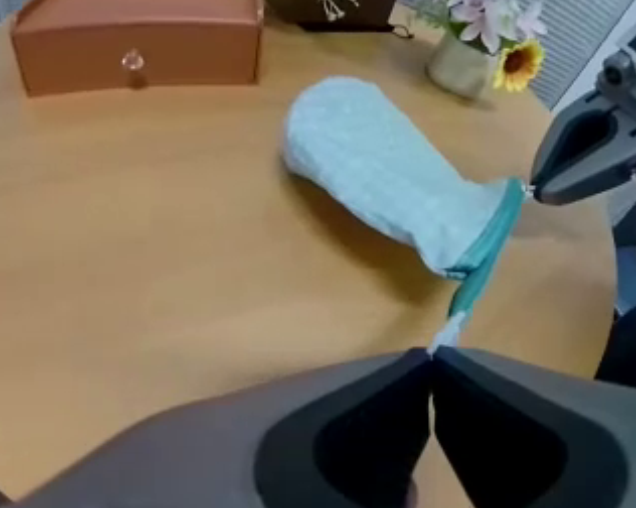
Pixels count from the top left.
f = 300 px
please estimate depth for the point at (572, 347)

I'd estimate 20.8cm.

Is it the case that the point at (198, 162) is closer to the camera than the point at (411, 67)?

yes

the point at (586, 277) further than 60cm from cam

no

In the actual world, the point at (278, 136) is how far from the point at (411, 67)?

Just about 29.5cm.

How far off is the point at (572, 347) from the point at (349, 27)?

58.2cm or so.

